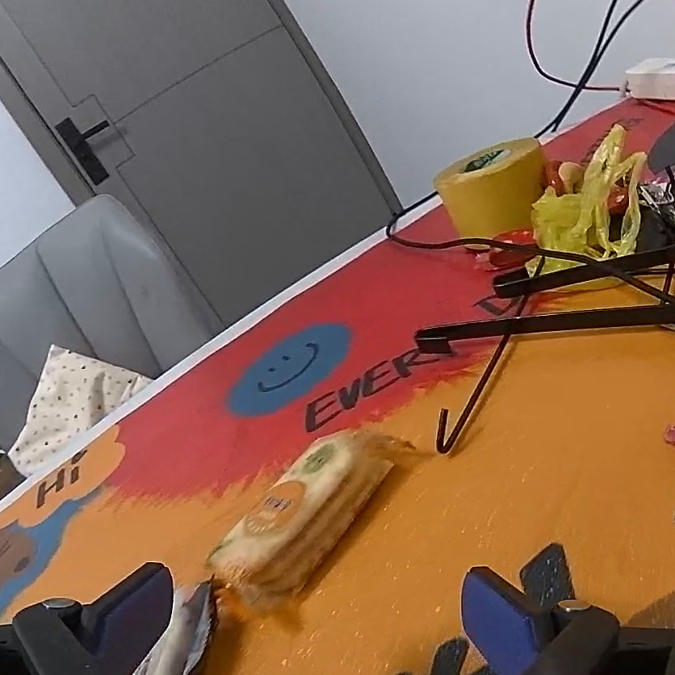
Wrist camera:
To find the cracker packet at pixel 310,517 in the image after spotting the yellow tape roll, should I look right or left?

left

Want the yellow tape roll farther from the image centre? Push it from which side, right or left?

left

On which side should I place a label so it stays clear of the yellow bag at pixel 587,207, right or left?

left

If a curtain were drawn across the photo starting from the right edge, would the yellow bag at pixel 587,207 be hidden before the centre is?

yes

